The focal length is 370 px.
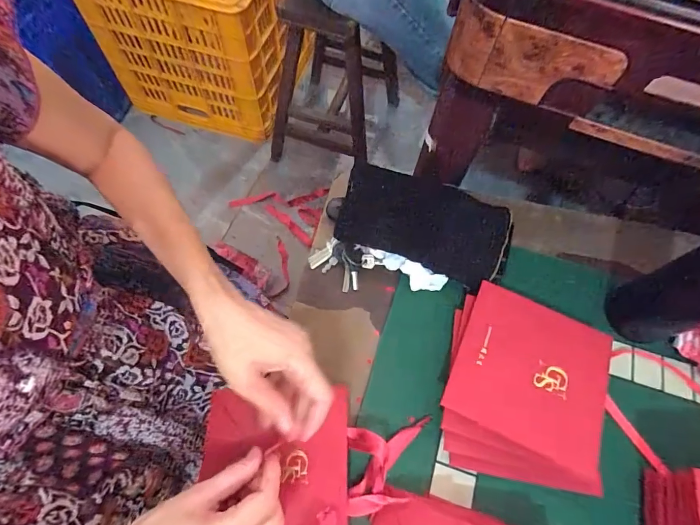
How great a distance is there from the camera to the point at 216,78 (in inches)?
37.68

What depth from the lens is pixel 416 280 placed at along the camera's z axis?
16.72 inches

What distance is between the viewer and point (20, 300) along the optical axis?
26.7 centimetres

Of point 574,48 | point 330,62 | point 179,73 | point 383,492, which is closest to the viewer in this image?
point 574,48

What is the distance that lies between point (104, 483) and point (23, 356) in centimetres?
19.6

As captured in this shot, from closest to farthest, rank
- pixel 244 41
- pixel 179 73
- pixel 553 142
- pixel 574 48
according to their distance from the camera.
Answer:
pixel 574 48 → pixel 553 142 → pixel 244 41 → pixel 179 73

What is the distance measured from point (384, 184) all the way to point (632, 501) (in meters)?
0.399

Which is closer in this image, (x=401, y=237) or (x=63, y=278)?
(x=63, y=278)

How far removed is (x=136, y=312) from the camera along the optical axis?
0.402 metres

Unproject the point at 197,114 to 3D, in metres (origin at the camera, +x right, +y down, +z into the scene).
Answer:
(-0.442, -0.428, 1.081)

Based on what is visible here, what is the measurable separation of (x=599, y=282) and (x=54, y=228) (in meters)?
0.538

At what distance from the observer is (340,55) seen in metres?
1.073

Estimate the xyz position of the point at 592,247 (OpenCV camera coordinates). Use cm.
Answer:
(29.9, -1.8, 46.7)

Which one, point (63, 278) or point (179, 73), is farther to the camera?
point (179, 73)

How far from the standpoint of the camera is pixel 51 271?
304 millimetres

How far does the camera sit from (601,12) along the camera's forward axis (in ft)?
0.896

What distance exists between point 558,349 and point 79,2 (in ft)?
3.996

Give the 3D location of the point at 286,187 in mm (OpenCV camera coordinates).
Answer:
(-181, -214, 1063)

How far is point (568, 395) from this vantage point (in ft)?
1.153

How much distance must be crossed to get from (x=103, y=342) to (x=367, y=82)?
101.0cm

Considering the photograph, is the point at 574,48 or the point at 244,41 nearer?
the point at 574,48

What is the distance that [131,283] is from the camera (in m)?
0.409

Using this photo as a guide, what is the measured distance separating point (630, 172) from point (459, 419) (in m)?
0.325
